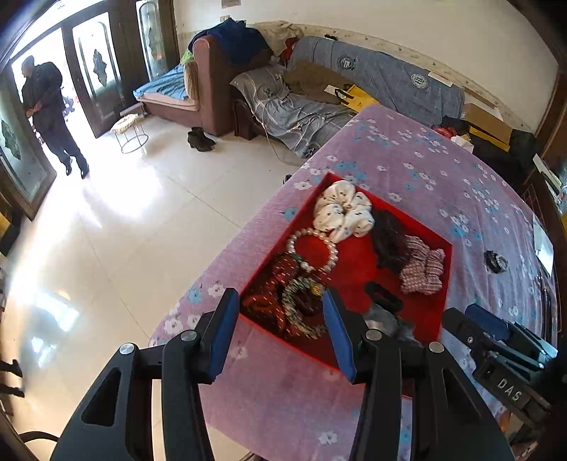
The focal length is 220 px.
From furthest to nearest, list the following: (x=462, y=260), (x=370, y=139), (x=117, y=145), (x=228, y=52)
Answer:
(x=117, y=145)
(x=228, y=52)
(x=370, y=139)
(x=462, y=260)

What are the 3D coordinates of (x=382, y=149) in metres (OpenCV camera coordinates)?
(0.230, -0.202, 0.436)

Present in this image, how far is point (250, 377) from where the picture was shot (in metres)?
0.195

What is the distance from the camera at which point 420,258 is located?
0.824 feet

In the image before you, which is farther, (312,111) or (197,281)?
(312,111)

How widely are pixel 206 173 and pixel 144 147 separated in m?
0.947

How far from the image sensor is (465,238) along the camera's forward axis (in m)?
0.315

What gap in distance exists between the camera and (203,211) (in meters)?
1.290

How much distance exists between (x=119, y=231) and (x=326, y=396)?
1.551 m

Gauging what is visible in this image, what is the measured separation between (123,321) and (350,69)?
2243 millimetres

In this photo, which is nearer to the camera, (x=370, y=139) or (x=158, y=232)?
(x=370, y=139)

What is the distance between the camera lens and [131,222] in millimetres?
1233

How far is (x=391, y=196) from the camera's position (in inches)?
14.00

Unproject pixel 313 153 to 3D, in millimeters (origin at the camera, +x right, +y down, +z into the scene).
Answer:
(207, -553, 1363)

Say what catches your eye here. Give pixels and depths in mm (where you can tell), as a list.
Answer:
- shallow red tray (426,310): 237 mm
- glass doors (89,71)
- floor (117,199): 1352 mm

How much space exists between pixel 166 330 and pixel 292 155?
62.09 inches

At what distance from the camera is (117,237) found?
3.826 ft

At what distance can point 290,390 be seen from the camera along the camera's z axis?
19.0 cm
